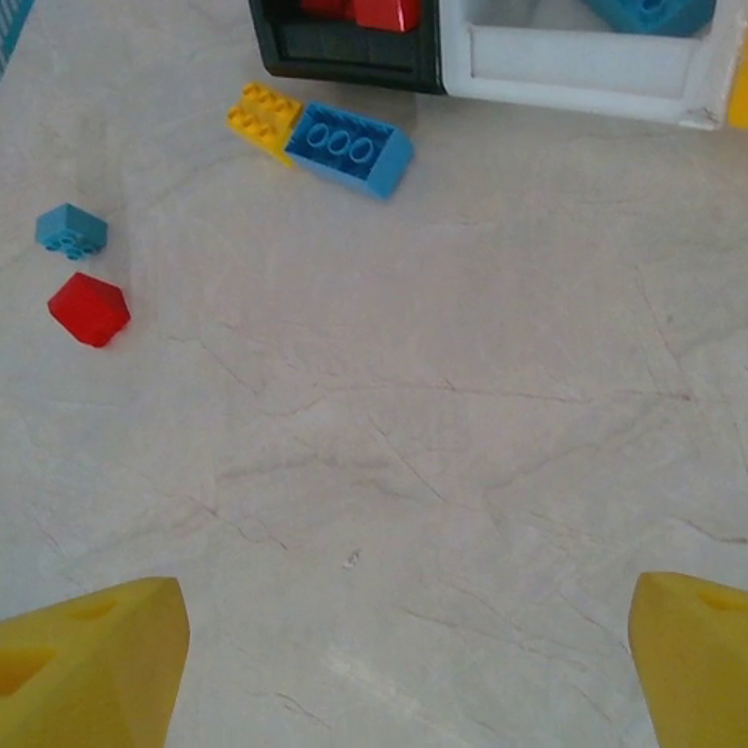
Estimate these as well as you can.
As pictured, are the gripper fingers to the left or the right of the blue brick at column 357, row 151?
right
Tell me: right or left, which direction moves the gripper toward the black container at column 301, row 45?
left
